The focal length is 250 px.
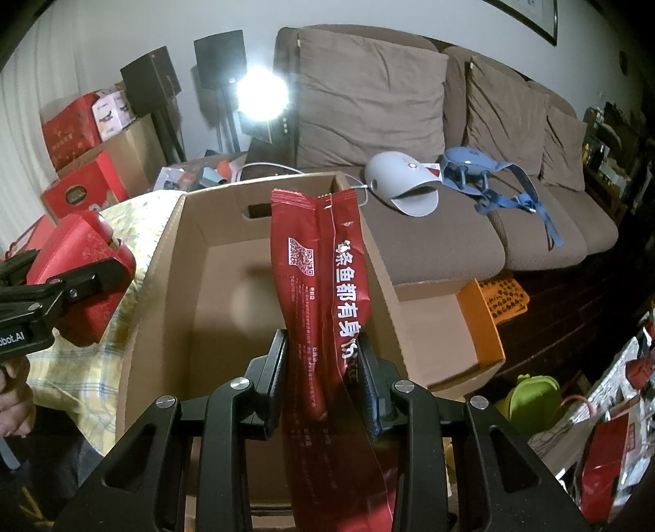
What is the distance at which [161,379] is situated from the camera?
197 mm

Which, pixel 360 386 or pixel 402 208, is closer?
pixel 360 386

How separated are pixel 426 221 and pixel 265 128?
448mm

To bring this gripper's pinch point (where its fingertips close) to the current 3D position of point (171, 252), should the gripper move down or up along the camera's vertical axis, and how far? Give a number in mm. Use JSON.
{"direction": "up", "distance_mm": 59}

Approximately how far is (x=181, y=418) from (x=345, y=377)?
0.069m

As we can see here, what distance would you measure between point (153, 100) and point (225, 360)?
0.865 metres

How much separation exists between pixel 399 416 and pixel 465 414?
2.3 cm

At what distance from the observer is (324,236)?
157 mm

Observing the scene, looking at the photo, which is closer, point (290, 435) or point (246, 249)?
point (290, 435)

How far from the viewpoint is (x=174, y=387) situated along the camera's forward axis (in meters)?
0.216

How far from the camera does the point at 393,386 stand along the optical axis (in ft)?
0.257

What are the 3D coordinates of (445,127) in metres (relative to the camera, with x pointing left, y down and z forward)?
(-0.489, -0.567, 0.784)

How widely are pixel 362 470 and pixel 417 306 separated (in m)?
0.605

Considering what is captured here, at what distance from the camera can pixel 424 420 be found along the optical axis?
0.060 m

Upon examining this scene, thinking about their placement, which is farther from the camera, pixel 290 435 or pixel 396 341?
pixel 396 341

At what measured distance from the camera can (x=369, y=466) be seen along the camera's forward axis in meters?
0.084

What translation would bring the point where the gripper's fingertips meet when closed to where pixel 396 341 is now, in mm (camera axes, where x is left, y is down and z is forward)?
(-55, 16, 48)

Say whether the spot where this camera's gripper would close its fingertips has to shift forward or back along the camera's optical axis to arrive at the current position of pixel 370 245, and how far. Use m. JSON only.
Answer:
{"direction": "forward", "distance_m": 0.111}

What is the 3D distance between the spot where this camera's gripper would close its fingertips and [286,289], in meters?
0.033

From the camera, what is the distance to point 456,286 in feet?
1.985

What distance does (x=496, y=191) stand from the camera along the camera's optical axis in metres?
0.648

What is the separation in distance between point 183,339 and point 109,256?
0.184m

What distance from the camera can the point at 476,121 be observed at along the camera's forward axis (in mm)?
739

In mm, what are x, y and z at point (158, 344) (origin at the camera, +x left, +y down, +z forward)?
(164, 74, 208)

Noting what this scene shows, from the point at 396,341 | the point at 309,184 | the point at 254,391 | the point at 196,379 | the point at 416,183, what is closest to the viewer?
the point at 254,391

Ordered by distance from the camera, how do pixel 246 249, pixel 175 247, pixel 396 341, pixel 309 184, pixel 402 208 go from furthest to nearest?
pixel 402 208 → pixel 246 249 → pixel 309 184 → pixel 175 247 → pixel 396 341

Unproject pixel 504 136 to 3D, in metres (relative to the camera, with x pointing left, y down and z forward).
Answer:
(-0.770, -0.564, 0.733)
